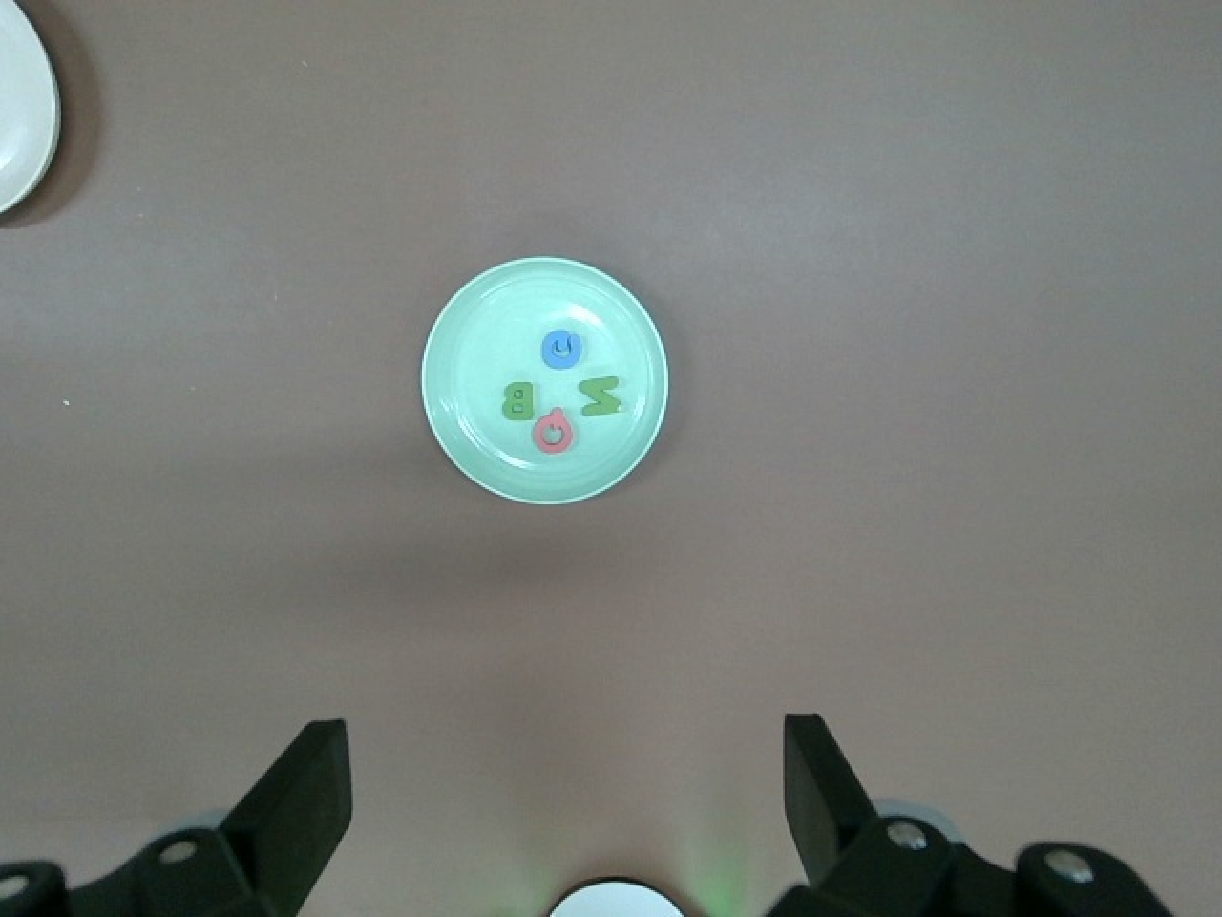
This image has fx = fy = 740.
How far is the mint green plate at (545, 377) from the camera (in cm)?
59.8
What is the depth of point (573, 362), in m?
0.612
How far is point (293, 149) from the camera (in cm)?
59.1
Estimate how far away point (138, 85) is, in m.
0.586
